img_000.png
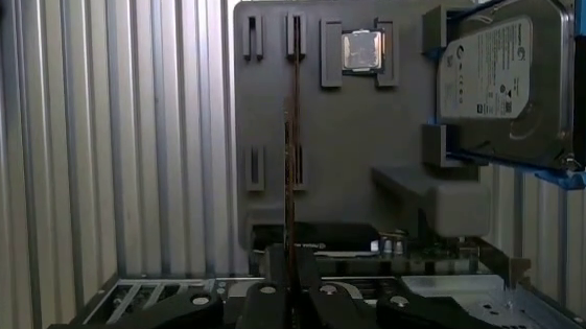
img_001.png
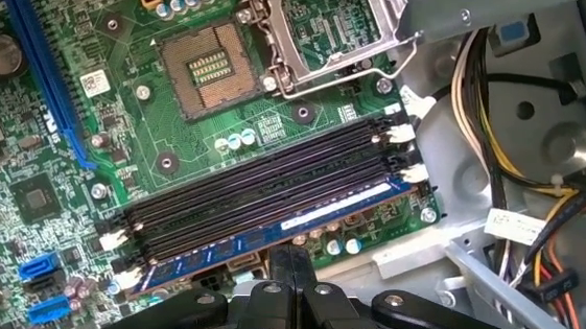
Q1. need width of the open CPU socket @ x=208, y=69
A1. 40 millimeters

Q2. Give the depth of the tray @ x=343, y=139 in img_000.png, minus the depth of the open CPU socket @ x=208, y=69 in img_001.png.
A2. 143 millimeters

